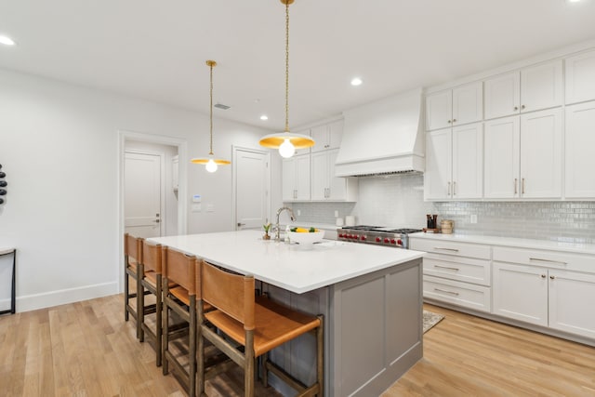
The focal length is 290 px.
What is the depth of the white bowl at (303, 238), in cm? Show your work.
Endpoints: (288, 238), (324, 236)
True size ≈ 28.5 cm
Size in the image = √((324 − 288)² + (238 − 236)²) = 36 px
Depth = focal length × true size / size in the image = 290 × 28.5 / 36 = 229.6 cm
